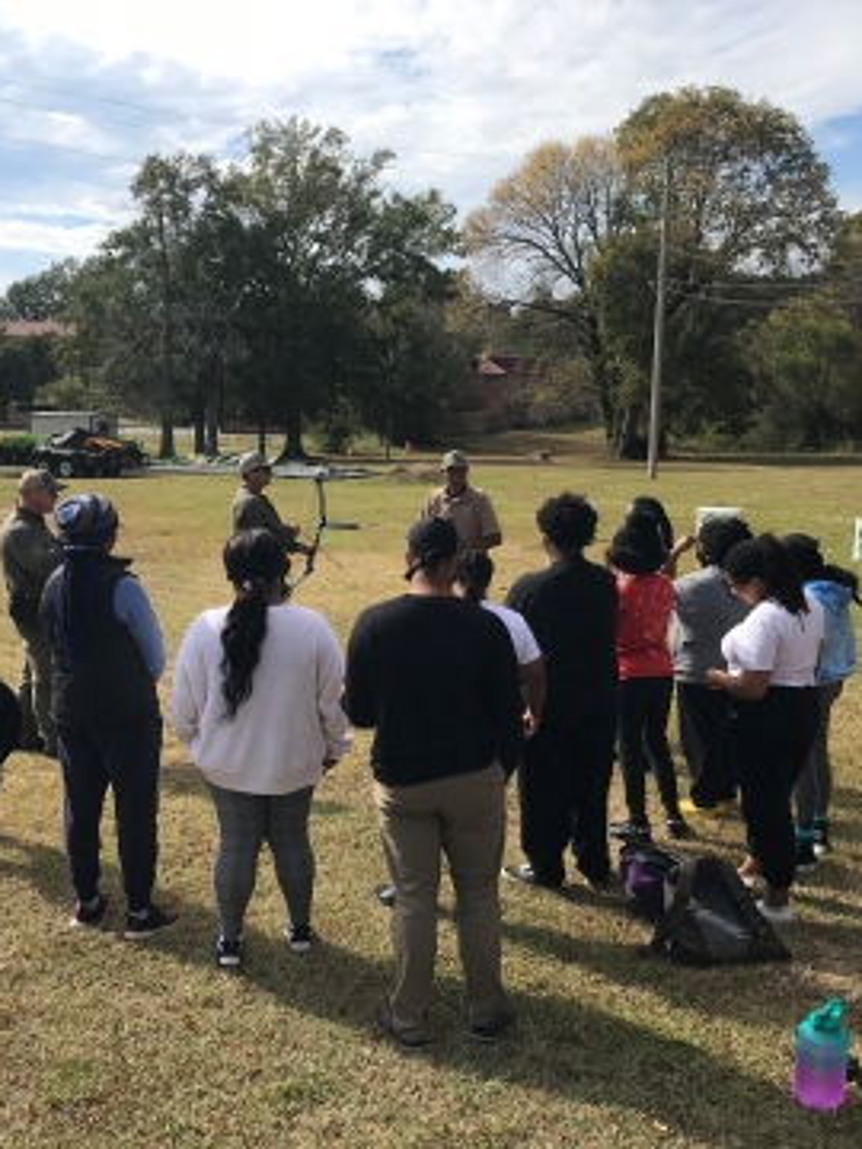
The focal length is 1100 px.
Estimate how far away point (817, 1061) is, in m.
3.285
